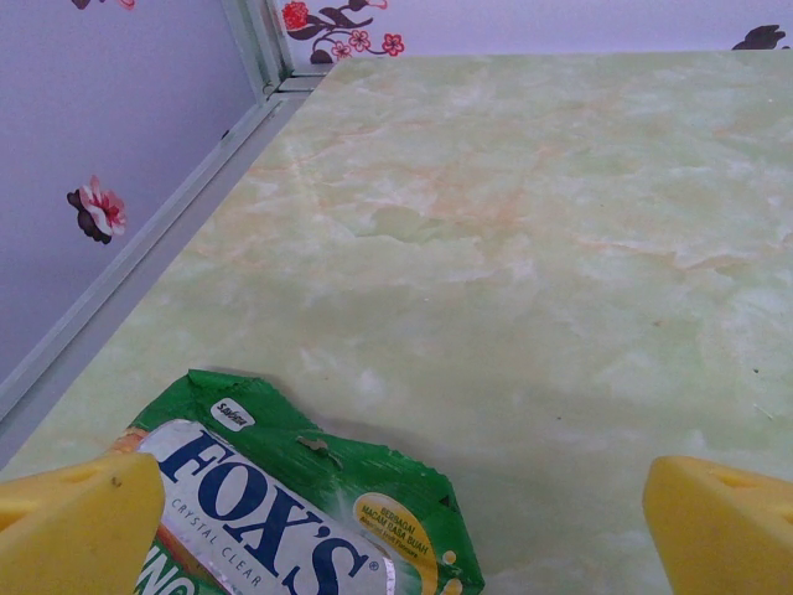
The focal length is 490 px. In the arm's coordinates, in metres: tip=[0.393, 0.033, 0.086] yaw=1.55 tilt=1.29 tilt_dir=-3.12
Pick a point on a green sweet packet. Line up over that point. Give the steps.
Green sweet packet: pixel (285, 508)
Going straight down, the gripper lands at: (426, 546)
Offset right in the image ≈ -0.041 m
Offset up in the image ≈ 0.009 m
Image right, in the arm's axes = (cos(yaw), sin(yaw)) = (cos(1.55), sin(1.55)) = (0.021, 1.000)
Image up, in the arm's axes = (-sin(yaw), cos(yaw)) = (-1.000, 0.021)
Move = offset right × image right + offset up × image up = -0.041 × (0.021, 1.000) + 0.009 × (-1.000, 0.021) = (-0.010, -0.041) m
New position = tip + move = (0.393, 0.033) + (-0.010, -0.041) = (0.383, -0.008) m
Distance to move = √((-0.010)² + (-0.041)²) = 0.042 m
Lined up before the move (within 0.02 m)? 0.042 ≥ 0.02, so no
